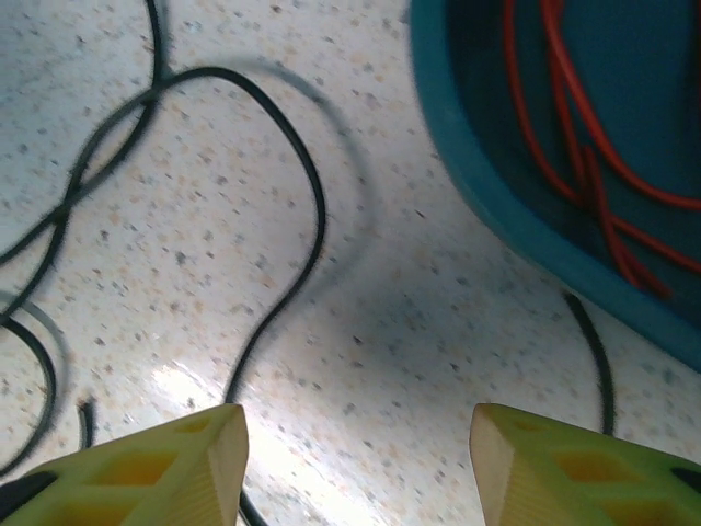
closer one? point (130, 461) / point (121, 140)
point (130, 461)
